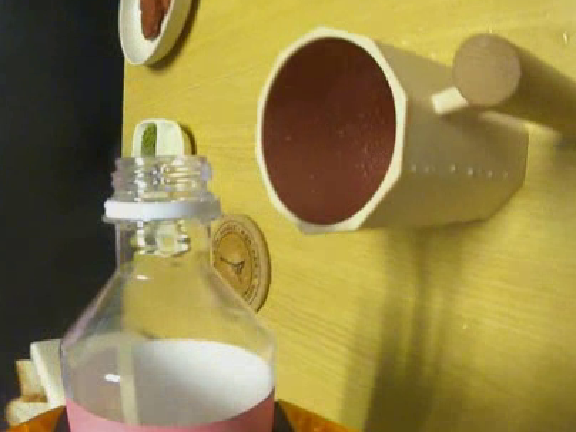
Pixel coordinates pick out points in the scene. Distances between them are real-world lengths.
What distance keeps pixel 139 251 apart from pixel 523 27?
0.223 m

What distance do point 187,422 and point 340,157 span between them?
5.64 inches

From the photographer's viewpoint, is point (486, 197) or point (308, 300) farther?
point (308, 300)

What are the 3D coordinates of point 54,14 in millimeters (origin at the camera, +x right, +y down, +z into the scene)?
(-404, -433, 705)

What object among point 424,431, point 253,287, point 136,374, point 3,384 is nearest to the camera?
point 136,374

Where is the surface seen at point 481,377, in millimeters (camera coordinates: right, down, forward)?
(107, 94, 220)

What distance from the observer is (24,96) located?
670mm

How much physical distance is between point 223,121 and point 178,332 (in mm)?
364

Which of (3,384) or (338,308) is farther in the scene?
(3,384)

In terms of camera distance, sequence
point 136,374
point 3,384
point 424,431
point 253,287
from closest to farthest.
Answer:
1. point 136,374
2. point 424,431
3. point 253,287
4. point 3,384

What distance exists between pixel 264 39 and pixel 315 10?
0.070m

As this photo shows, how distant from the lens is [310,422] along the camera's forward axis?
0.421 feet

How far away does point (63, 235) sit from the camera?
0.696m

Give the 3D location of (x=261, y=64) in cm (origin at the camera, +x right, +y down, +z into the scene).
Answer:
(-1.8, -15.2, 39.1)

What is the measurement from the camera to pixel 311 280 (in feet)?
1.076

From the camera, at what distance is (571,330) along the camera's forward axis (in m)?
0.185

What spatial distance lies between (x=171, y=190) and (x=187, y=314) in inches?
1.39

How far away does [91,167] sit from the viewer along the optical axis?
0.733 m

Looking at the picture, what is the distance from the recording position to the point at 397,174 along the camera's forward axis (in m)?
0.145

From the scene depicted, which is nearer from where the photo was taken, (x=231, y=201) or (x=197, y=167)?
(x=197, y=167)

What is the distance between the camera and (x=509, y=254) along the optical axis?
8.50 inches

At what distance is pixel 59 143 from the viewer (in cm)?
70.1

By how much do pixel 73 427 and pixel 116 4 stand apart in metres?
0.900
